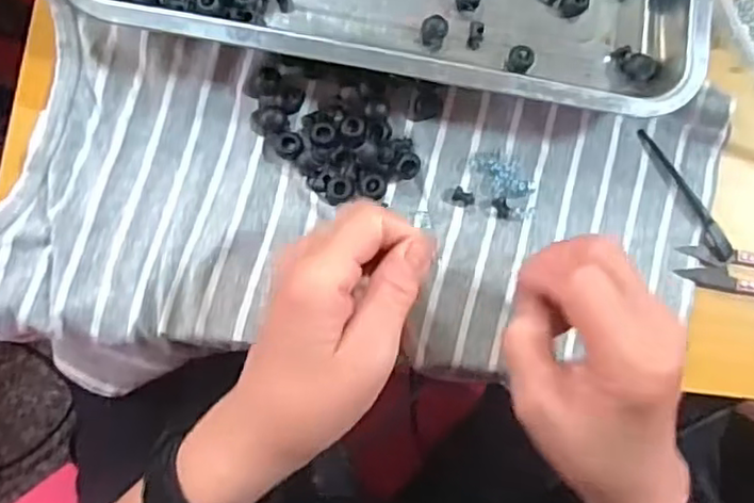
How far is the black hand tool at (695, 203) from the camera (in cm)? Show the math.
Edge pixels: (640, 128), (728, 263)
Real span parallel to the image plane ≈ 9.4 cm
Apparent span = √((728 − 640)² + (263 − 128)²) = 161 px
Focal length ≈ 690 px
Depth = focal length × real span ÷ apparent span = 690 × 9.4 ÷ 161 = 40.3 cm
